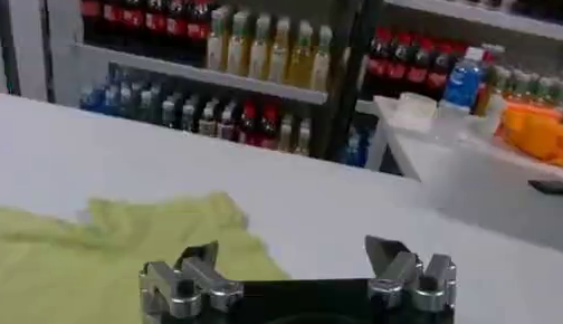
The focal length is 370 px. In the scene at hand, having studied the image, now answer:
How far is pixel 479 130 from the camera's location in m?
0.99

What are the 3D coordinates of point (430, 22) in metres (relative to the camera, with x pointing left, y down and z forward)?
(-0.566, -0.527, 1.403)

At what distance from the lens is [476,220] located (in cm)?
51.5

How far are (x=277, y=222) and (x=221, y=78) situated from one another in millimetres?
934

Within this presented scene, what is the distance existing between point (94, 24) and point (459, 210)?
1.27m

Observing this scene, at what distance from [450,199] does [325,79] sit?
0.79 metres

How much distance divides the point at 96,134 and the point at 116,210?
207 millimetres

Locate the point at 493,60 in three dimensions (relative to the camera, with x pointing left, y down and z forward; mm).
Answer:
(-739, -352, 1281)

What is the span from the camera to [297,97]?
1285mm

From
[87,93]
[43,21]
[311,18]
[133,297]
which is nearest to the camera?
[133,297]

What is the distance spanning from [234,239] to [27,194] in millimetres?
218

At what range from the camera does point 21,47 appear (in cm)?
188.5

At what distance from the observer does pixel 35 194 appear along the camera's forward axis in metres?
0.38

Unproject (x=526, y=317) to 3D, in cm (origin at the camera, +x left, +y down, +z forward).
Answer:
(-23.7, 15.1, 34.8)

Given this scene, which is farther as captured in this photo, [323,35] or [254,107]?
[254,107]

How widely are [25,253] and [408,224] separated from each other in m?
0.41

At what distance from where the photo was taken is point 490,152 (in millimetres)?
826

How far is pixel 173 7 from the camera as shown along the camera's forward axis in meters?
1.23

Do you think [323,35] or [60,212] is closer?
[60,212]

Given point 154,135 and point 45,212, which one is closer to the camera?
point 45,212

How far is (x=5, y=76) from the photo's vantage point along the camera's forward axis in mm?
1943

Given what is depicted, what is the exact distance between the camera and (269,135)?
53.15 inches

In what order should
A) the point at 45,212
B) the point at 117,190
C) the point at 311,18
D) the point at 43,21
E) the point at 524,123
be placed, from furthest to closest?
the point at 311,18 → the point at 43,21 → the point at 524,123 → the point at 117,190 → the point at 45,212
